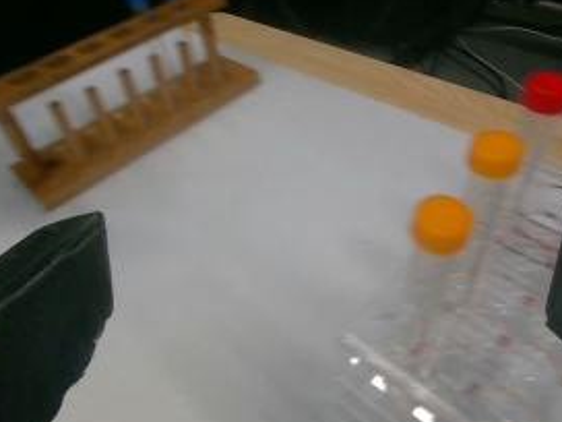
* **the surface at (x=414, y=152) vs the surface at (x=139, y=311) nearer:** The surface at (x=139, y=311).
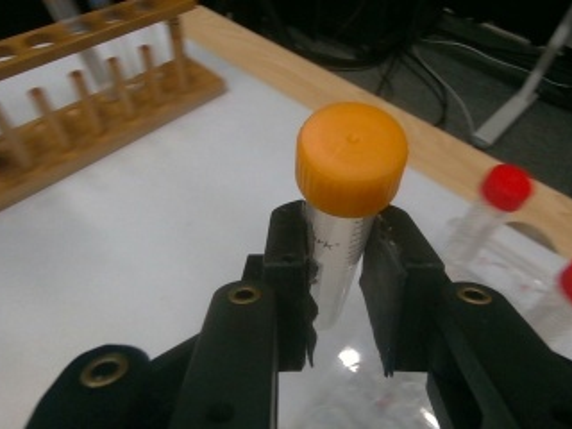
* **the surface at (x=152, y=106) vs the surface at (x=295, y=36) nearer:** The surface at (x=152, y=106).
